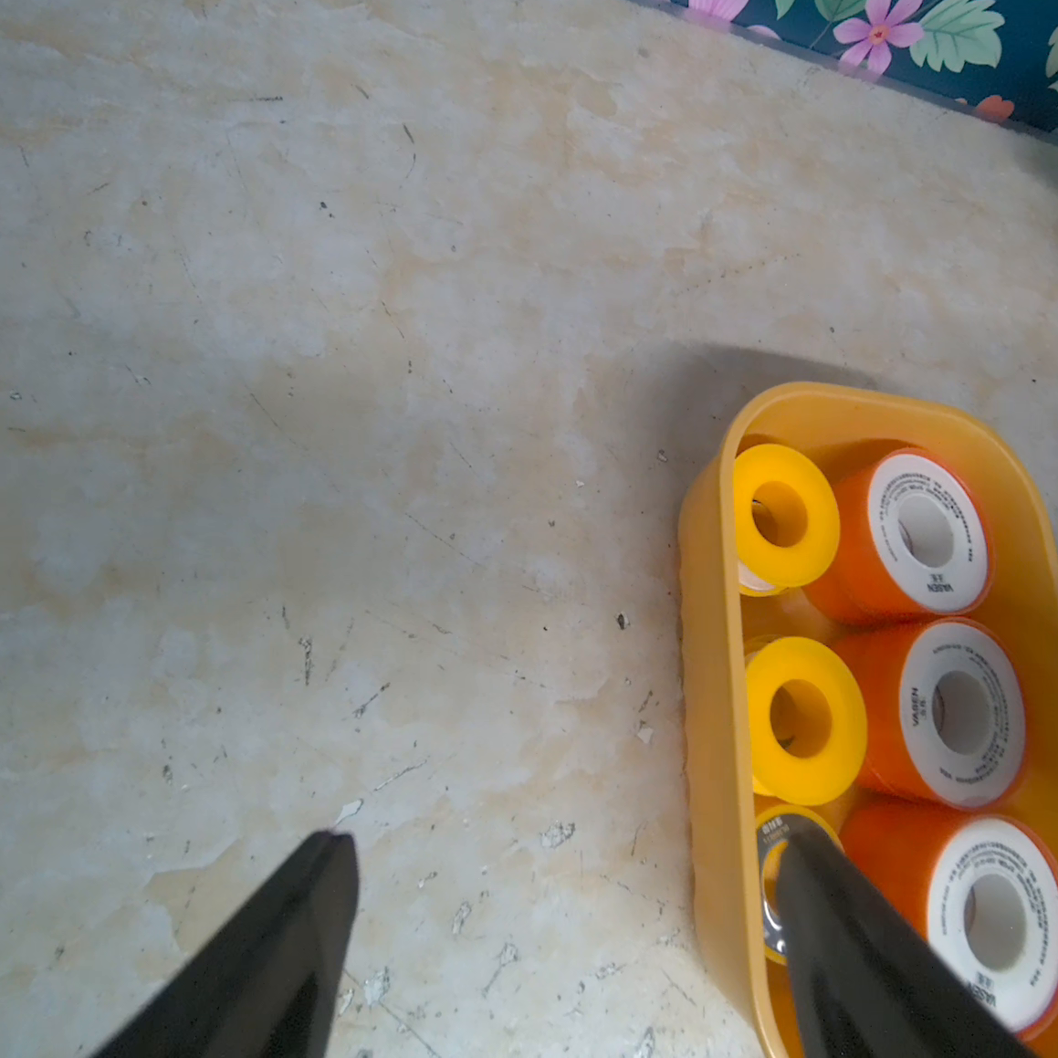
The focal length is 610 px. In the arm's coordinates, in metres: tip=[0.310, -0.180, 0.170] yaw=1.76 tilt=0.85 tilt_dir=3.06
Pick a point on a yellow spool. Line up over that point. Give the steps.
Yellow spool: pixel (785, 553)
Spot straight below the gripper: (464, 791)
Gap right in the image ≈ 0.121 m
Gap up in the image ≈ 0.084 m
Image right, in the arm's axes = (cos(yaw), sin(yaw)) = (cos(1.76), sin(1.76)) = (-0.188, 0.982)
Image up, in the arm's axes = (-sin(yaw), cos(yaw)) = (-0.982, -0.188)
Move = gap right × image right + gap up × image up = 0.121 × (-0.188, 0.982) + 0.084 × (-0.982, -0.188) = (-0.105, 0.103) m
Target = tip + move = (0.310, -0.180) + (-0.105, 0.103) = (0.205, -0.077) m
Length of the move = √((-0.105)² + 0.103²) = 0.147 m
Lined up already (within 0.02 m)? 0.147 ≥ 0.02, so no
